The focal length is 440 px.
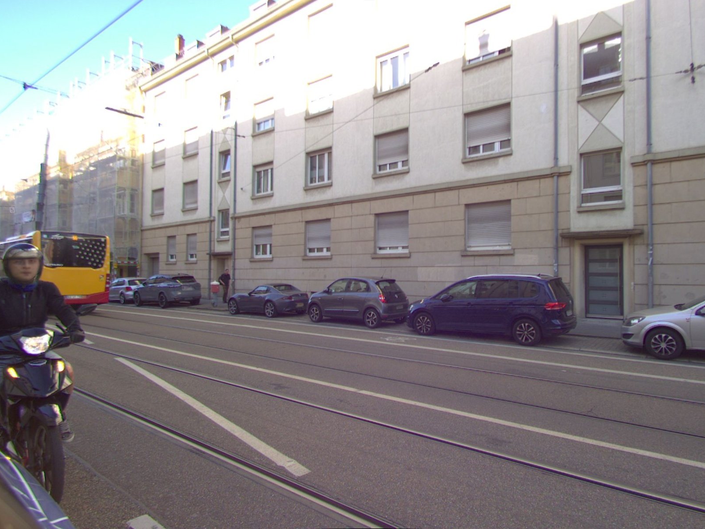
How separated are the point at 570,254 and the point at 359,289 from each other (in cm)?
659

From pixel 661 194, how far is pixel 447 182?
660 centimetres

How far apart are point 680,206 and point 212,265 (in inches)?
882

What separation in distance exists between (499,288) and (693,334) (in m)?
4.27

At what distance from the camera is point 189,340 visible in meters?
10.5

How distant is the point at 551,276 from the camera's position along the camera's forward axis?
10986mm

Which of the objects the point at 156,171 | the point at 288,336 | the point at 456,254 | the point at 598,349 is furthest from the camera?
the point at 156,171

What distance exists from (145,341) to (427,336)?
6909 mm

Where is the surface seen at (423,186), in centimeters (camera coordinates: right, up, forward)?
(273, 288, 1660)

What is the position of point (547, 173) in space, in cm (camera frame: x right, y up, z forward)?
(613, 279, 1354)

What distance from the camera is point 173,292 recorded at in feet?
70.6

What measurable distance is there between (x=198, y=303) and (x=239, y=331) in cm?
1185

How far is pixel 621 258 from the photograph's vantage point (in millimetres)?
12688

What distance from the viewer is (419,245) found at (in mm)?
16729

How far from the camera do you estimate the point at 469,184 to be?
15.3m

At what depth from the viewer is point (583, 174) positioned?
1312 cm

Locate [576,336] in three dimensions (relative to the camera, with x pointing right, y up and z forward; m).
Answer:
(5.82, -1.81, 11.19)

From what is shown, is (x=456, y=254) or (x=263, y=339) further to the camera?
(x=456, y=254)

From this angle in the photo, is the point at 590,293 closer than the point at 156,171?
Yes

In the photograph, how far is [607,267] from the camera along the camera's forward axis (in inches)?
510

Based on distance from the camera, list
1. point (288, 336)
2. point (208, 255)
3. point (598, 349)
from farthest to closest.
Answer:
point (208, 255), point (288, 336), point (598, 349)

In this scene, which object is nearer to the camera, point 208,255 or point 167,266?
point 208,255

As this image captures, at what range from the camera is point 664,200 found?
38.1 ft
